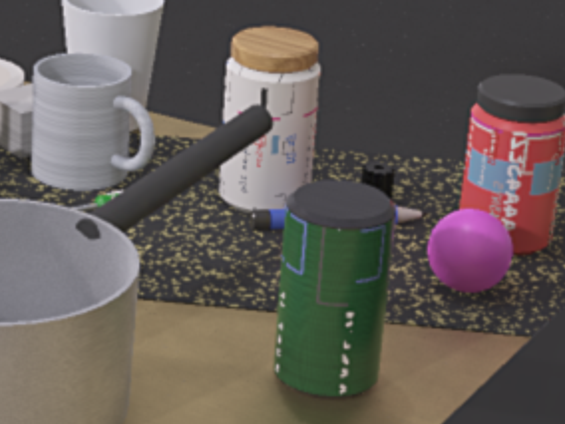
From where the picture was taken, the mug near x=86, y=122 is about 1.41 metres away.
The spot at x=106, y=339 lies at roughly 1.08 metres from the camera.
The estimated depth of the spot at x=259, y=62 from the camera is 1.37 metres.
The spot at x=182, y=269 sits 1.32 metres from the camera.
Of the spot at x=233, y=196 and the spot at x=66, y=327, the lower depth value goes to the spot at x=66, y=327.
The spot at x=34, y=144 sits 1.44 metres from the camera.
